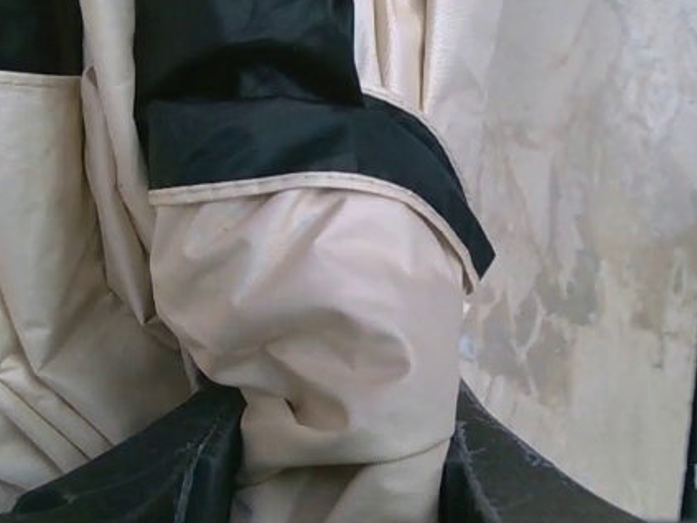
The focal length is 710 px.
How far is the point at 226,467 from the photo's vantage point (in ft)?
0.328

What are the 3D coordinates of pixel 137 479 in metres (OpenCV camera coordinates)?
(-0.024, 0.025, 0.083)

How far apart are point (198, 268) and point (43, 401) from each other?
1.41 inches

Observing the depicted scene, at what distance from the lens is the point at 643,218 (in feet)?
0.864

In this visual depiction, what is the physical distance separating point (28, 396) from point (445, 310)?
0.064 m

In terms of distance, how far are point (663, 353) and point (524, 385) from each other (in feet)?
0.274

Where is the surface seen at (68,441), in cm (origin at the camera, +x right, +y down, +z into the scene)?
(-4.3, 2.8, 11.1)

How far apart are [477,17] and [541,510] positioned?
0.081 metres

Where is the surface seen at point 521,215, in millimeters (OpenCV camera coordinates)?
(53, -14, 214)

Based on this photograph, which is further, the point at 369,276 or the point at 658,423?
the point at 658,423

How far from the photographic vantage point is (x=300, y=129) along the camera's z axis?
3.72 inches

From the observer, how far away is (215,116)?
0.314ft

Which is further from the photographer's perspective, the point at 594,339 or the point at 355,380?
the point at 594,339

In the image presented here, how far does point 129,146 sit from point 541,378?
14.2 cm

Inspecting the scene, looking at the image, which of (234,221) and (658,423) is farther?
(658,423)

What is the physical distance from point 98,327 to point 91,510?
0.165 feet

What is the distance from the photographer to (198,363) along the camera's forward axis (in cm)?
9.9

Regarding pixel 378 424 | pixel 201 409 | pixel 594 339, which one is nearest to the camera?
pixel 378 424

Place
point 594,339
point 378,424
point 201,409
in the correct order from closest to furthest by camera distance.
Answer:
point 378,424 < point 201,409 < point 594,339

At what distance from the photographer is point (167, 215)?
98 mm

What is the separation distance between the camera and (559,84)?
24.5 cm

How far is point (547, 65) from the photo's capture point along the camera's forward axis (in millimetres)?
243

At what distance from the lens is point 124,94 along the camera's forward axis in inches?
3.98
